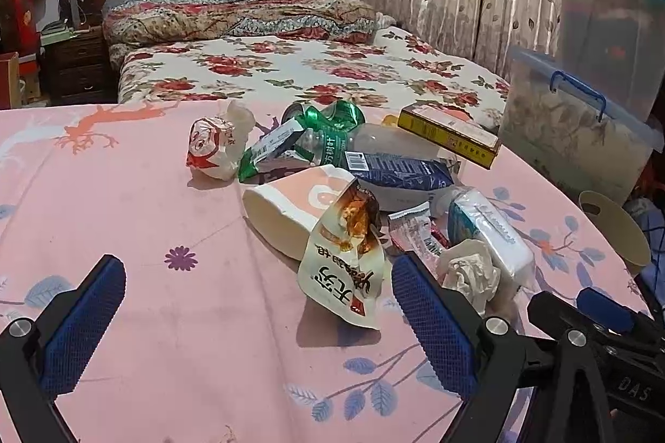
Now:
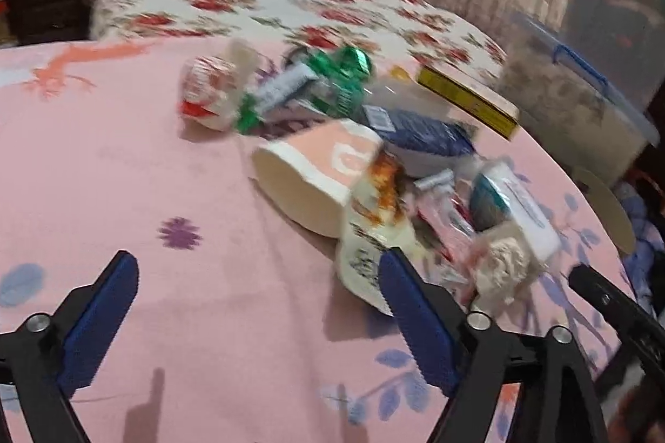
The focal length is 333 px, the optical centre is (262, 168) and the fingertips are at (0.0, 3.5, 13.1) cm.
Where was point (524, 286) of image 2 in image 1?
[502, 298]
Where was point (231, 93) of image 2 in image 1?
[229, 147]
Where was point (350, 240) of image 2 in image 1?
[312, 259]
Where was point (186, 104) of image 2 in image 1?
[191, 157]
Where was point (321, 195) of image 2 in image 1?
[296, 226]
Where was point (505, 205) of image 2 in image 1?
[474, 227]
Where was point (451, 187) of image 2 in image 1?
[427, 217]
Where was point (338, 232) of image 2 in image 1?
[304, 254]
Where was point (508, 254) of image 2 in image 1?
[468, 267]
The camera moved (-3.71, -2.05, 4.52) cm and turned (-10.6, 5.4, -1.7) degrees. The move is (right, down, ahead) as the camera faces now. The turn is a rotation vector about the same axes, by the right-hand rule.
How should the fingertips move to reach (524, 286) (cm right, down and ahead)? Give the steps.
Same point in image 1: (502, 298)
Lens distortion: too large to triangulate
Depth by eye ≈ 18.7 cm
Right of the camera ≈ 20.5 cm
Down from the camera ≈ 9.2 cm
From the fingertips = (right, down, depth) - fingertips = (20.5, 9.2, 18.7) - (0.0, 3.5, 13.1) = (20.5, 5.7, 5.6) cm
Between the fingers? no
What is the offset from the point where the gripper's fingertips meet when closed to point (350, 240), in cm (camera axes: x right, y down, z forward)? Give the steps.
Same point in image 1: (312, 259)
Lens distortion: small
Without the rotation = (312, 259) rotated by (10.6, -5.4, 1.7) degrees = (277, 196)
Shift in x = 277 - 350 = -73 px
Pixels from centre = 277 - 262 = 15 px
Depth = (focal length · move right - pixels from centre · move ahead) / shift = (333 · (-3.71) - 15 · 4.52) / (-73) = (-1235.43 - 67.8) / (-73) = -1303.23 / (-73) = 17.9 cm
Right of the camera ≈ 5.0 cm
Down from the camera ≈ 4.0 cm
From the fingertips = (right, down, depth) - fingertips = (5.0, 4.0, 17.9) - (0.0, 3.5, 13.1) = (5.0, 0.5, 4.8) cm
Between the fingers? no
